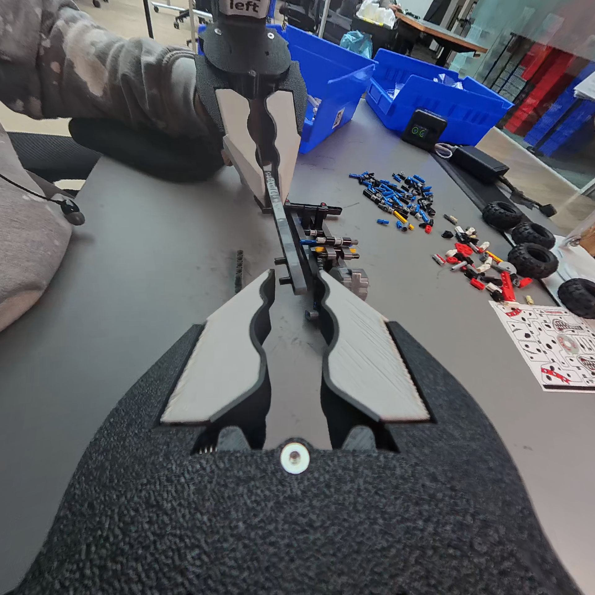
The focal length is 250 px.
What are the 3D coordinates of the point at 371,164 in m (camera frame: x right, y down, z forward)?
(0.134, -0.244, 0.456)

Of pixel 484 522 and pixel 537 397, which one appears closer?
pixel 484 522

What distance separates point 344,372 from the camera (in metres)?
0.07

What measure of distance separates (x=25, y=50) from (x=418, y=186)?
519 mm

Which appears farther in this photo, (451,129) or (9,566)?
(451,129)

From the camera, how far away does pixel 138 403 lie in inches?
2.61

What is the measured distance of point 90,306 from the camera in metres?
0.19

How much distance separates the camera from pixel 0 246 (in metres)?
0.16

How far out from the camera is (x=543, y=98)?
3596 millimetres

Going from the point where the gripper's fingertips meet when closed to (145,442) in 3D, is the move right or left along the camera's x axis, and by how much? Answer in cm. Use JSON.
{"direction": "left", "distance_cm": 3.5}

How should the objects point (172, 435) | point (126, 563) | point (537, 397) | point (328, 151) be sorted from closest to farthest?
point (126, 563)
point (172, 435)
point (537, 397)
point (328, 151)

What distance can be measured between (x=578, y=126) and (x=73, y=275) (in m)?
5.41

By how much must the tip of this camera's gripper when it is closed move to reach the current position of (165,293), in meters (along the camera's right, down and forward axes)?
(-0.111, 0.011, 0.058)

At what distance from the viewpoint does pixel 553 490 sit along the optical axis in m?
0.19

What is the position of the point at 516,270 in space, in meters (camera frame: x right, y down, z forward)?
(0.303, -0.038, 0.345)

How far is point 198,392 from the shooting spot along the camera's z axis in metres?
0.07

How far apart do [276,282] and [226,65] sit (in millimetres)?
182

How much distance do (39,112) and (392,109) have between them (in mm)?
609

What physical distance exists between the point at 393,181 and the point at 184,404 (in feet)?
1.56

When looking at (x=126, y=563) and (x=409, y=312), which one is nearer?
(x=126, y=563)

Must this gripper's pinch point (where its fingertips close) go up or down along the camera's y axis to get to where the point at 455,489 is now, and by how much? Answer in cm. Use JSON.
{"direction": "down", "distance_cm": 5.1}

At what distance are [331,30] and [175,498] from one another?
158.00 inches

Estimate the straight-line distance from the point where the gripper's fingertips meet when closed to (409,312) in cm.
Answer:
16.1

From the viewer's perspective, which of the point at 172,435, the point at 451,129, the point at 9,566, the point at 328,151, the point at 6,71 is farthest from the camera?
the point at 451,129

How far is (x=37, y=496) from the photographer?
0.13 metres

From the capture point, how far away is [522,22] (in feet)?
11.96

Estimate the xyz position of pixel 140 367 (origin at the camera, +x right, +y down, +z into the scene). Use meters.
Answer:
(-0.109, 0.048, 0.174)
